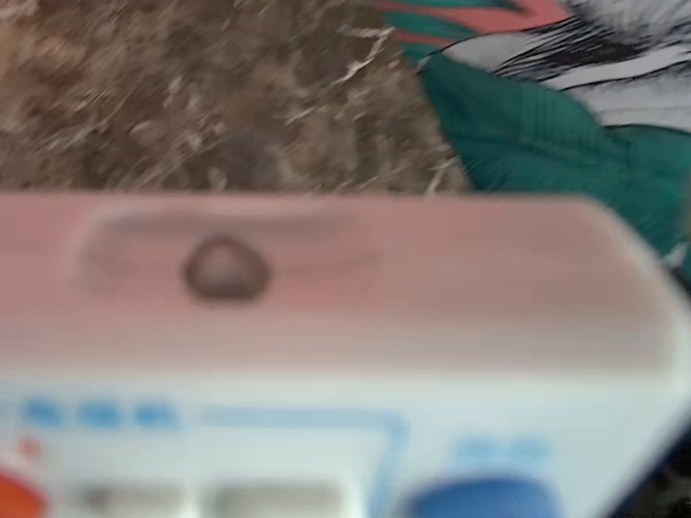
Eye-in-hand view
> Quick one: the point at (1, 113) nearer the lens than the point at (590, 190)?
Yes.
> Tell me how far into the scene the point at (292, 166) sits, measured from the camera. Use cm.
46.4 cm.
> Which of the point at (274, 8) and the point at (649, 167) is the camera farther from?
The point at (649, 167).
